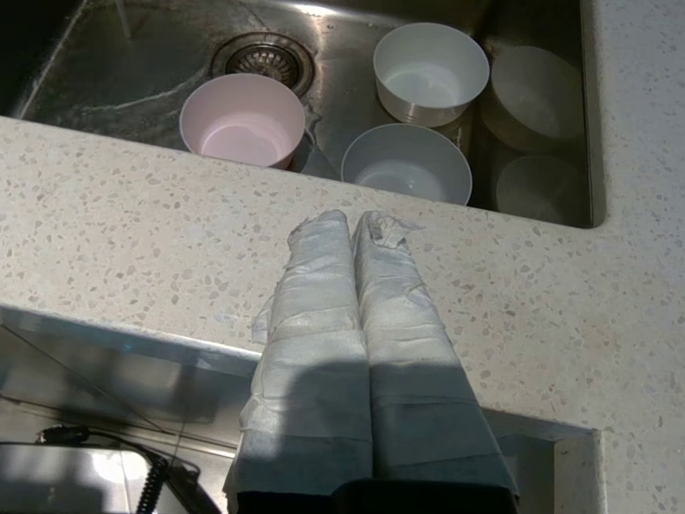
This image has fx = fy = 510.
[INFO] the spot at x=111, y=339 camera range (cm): 21
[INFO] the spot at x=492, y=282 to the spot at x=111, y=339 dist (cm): 17
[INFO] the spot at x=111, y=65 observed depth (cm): 60
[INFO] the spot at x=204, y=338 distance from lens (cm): 19
